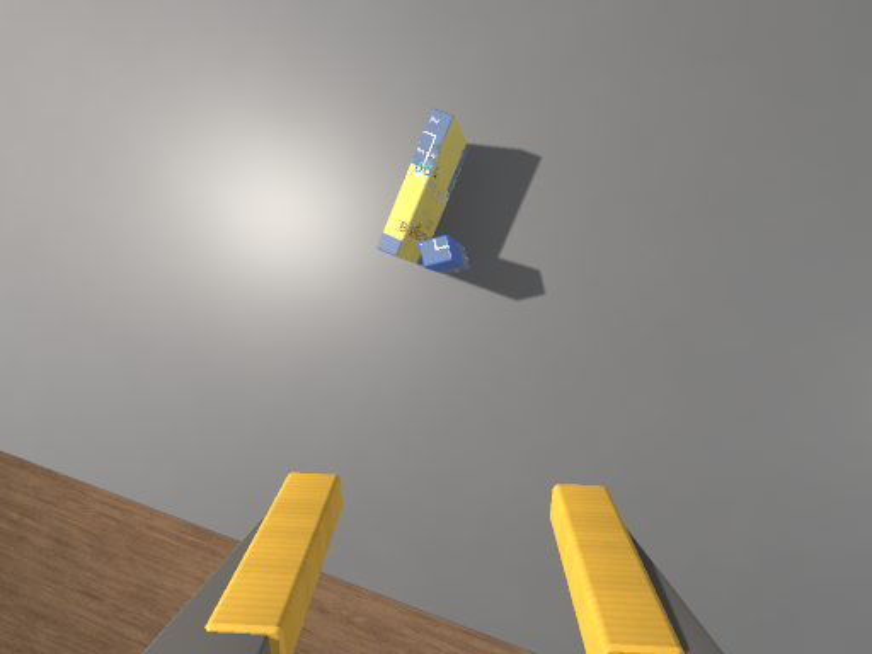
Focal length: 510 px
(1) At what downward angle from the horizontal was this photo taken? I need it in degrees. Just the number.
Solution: 78
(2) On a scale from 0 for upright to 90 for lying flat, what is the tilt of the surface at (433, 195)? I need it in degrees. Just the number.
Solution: 0
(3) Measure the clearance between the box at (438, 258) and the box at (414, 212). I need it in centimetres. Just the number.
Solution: 0.9
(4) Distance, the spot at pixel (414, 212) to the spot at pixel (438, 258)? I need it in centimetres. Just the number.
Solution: 3.1
